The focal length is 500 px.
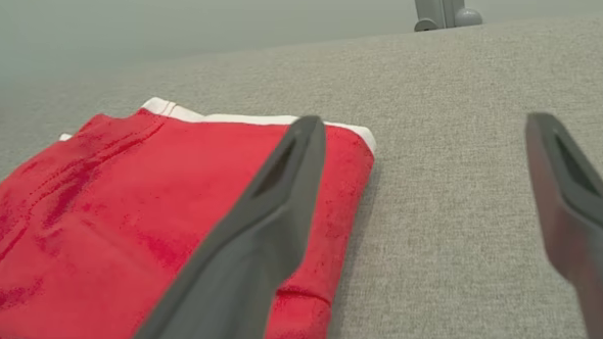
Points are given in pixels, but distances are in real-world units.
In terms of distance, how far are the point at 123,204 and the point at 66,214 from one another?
0.074 ft

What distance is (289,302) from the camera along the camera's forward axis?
0.214 metres

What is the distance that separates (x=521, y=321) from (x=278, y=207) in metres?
0.157

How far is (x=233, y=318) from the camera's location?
0.074 metres

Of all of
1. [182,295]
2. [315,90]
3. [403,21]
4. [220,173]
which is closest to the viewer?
[182,295]

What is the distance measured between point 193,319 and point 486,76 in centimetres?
30.0

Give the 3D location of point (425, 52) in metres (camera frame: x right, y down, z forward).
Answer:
(0.094, -0.089, 0.372)

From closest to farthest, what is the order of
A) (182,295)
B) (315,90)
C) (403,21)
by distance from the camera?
1. (182,295)
2. (315,90)
3. (403,21)

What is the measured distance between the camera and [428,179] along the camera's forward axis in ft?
0.891

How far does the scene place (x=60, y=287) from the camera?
22.5cm

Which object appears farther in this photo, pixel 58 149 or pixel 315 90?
pixel 315 90

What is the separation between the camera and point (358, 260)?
25.0 centimetres

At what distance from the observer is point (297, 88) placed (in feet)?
1.257

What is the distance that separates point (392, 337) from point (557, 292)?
0.072 m

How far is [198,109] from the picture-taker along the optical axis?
39.9 centimetres

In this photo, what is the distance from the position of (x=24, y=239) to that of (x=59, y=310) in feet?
0.124

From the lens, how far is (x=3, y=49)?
34.48 inches

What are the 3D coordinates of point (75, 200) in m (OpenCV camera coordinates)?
(-0.100, 0.012, 0.253)

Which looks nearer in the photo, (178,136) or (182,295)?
(182,295)

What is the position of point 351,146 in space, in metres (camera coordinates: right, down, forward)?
(0.025, -0.011, 0.258)

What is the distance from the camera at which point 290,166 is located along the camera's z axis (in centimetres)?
9.6

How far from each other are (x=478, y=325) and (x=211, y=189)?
13.2 cm

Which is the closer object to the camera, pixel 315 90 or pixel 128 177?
pixel 128 177
